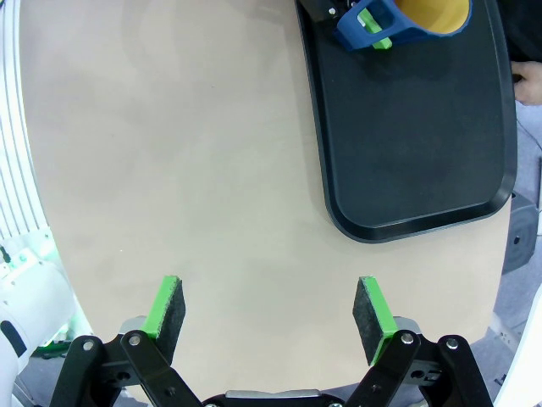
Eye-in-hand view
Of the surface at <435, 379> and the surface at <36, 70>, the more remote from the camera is the surface at <36, 70>.
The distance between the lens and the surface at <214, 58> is 269 mm.
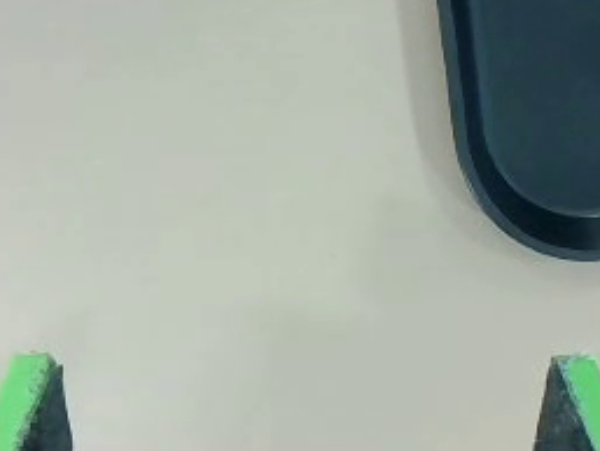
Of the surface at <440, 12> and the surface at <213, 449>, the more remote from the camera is the surface at <213, 449>.
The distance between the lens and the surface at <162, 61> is 298 mm.
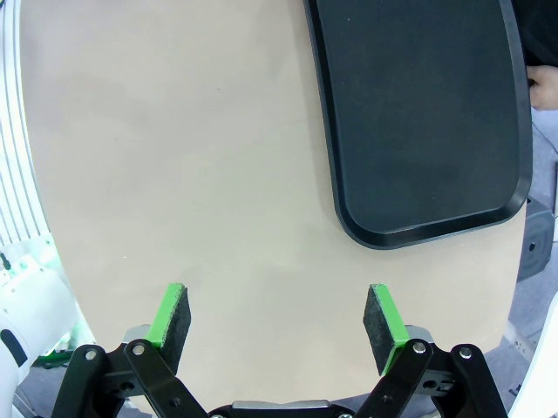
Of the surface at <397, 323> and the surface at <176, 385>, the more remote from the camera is the surface at <397, 323>.
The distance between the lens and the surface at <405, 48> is 270 mm.
